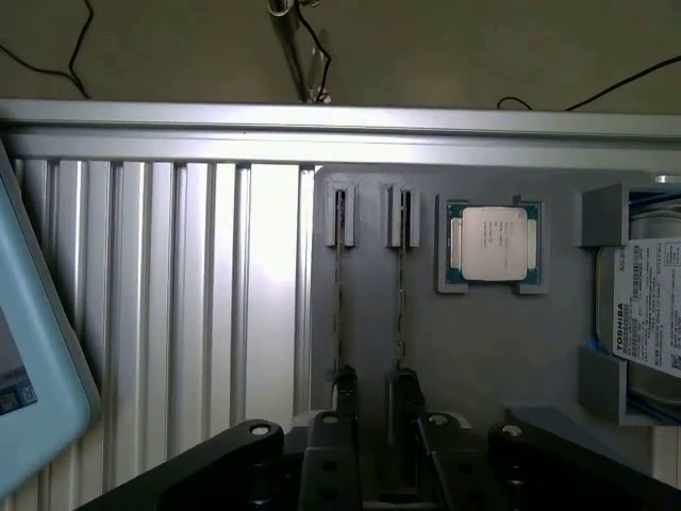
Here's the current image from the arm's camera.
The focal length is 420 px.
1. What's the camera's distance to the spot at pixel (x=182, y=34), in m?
1.106 m
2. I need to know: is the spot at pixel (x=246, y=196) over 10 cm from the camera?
yes
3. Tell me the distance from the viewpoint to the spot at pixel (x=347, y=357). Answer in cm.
24.8 cm
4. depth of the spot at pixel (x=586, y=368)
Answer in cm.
23.7 cm
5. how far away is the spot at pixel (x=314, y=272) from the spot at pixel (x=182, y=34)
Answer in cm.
112.5 cm
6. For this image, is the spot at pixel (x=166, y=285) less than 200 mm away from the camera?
no
